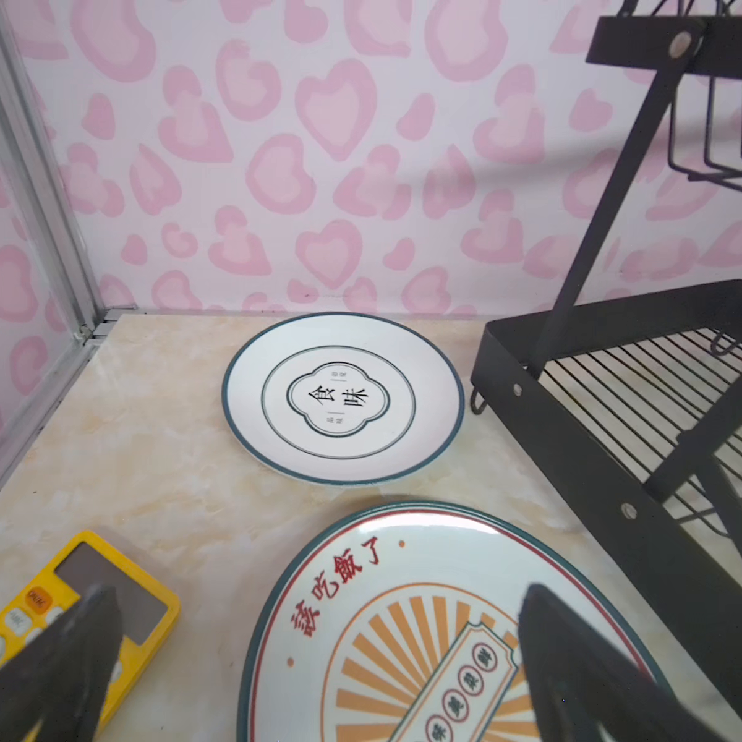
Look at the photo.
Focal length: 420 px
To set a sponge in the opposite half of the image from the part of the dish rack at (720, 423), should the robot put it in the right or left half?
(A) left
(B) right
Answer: A
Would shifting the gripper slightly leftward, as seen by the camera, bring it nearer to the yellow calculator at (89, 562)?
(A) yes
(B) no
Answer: A
